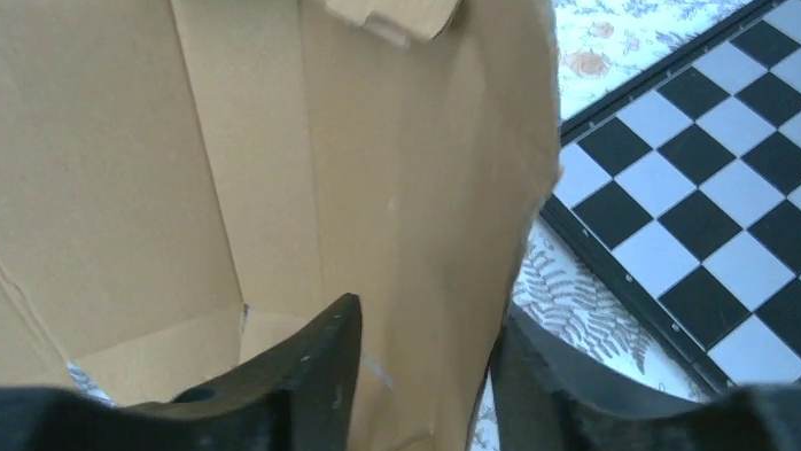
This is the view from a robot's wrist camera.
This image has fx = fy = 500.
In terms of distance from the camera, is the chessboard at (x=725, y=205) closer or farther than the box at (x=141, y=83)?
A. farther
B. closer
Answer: A.
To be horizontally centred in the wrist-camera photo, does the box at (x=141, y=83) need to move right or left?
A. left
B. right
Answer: B.
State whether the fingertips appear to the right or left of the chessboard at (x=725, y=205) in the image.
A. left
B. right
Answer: A.
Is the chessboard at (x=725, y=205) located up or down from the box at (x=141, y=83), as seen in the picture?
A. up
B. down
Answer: B.
